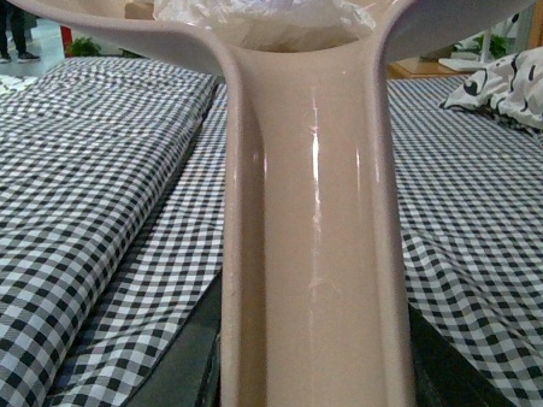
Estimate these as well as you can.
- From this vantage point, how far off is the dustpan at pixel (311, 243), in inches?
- Roughly 3.5 in.
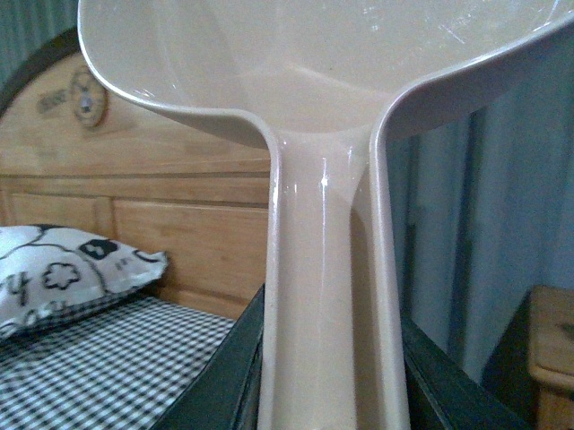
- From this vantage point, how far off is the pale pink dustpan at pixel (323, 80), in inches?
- Roughly 7.5 in.
